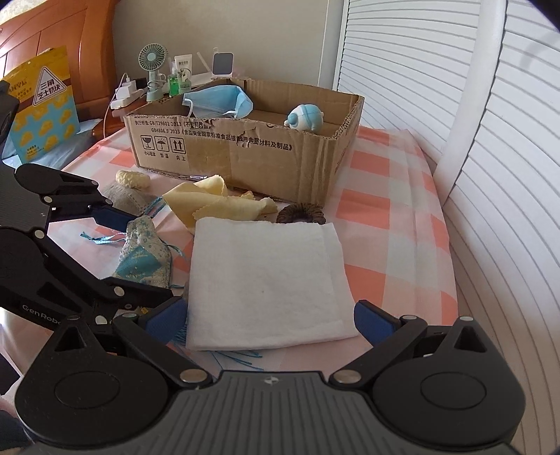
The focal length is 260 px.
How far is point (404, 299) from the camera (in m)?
0.18
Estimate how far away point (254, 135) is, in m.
0.22
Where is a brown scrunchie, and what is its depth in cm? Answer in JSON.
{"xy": [301, 214], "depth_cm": 23.8}
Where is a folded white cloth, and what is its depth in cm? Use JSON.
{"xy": [266, 280], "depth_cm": 14.1}
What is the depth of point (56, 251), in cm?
11.2
